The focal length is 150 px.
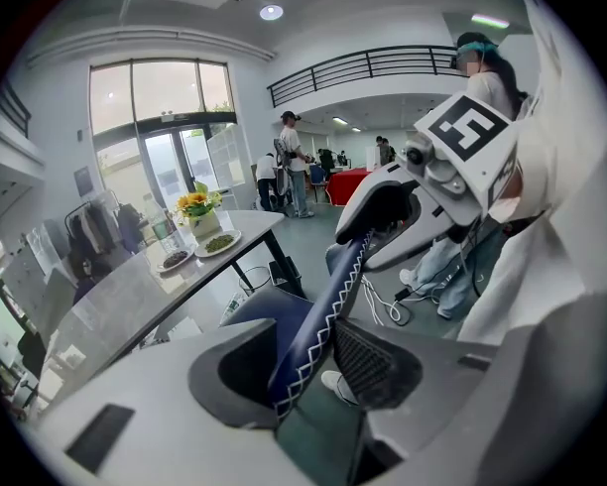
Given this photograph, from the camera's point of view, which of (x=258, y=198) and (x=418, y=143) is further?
(x=258, y=198)

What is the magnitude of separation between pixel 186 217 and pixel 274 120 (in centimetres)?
523.9

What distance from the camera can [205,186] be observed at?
1.741 feet

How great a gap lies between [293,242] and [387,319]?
1385 millimetres

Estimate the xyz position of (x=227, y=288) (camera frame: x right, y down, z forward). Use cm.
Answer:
(-75.1, 44.8, 135.6)

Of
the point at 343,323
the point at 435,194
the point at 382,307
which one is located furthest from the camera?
the point at 382,307

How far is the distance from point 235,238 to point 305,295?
88.3 cm

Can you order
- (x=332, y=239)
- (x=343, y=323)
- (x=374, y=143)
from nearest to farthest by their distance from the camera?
(x=343, y=323) → (x=332, y=239) → (x=374, y=143)

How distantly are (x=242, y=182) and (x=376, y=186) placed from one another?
3152 millimetres

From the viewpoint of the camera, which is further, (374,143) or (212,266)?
(374,143)

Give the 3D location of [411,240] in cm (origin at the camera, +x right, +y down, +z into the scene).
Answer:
(9.4, -0.2, 11.5)

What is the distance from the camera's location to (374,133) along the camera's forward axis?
5.13m

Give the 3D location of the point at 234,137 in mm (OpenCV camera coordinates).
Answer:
(-1303, -2005, 2342)

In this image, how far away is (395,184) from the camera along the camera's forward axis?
0.450ft

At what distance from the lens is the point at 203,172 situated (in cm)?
310.2

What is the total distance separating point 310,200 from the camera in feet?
11.46

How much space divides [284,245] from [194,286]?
162.4cm

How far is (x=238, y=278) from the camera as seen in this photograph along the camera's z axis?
4.834 feet

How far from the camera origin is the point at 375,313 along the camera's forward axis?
90.4cm

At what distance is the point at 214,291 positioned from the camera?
133.9 centimetres

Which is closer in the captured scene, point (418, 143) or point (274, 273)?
point (418, 143)

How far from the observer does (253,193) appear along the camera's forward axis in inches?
118.03

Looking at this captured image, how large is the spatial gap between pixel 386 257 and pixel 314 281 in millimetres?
1202
